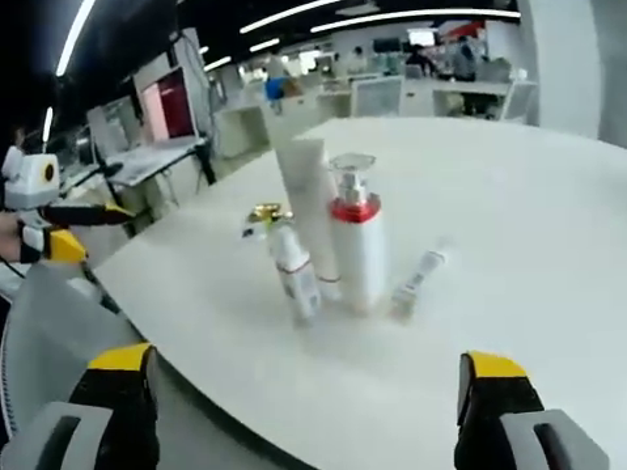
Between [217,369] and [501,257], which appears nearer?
[217,369]

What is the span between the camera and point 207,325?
320mm

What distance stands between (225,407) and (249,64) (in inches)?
236.42

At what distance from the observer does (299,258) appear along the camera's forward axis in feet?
0.820

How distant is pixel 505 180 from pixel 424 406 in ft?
1.628

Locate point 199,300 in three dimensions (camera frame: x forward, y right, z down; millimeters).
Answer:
(362, -160, 94)

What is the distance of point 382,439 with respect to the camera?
0.176 metres

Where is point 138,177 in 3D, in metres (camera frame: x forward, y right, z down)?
(0.625, -0.471, -0.152)

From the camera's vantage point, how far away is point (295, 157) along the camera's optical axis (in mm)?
240

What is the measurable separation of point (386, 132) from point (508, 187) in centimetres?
52.9

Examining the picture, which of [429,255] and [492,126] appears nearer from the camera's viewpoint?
[429,255]

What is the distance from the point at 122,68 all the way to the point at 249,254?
848mm

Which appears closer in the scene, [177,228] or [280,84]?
[177,228]

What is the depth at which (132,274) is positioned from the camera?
451 mm

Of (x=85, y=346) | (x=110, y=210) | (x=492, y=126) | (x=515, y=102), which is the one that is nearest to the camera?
(x=85, y=346)

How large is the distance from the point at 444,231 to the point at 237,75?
5.824 metres

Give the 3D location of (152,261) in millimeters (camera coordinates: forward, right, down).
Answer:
(480, -317, 55)

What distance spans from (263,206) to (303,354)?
0.365 metres

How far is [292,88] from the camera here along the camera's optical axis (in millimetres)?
2786

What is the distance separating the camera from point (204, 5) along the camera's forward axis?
2.990m

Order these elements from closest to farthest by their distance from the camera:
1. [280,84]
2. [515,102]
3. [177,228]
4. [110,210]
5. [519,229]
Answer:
[110,210] → [519,229] → [177,228] → [515,102] → [280,84]

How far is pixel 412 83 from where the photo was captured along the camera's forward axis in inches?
95.76

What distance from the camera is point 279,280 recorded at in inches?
14.58
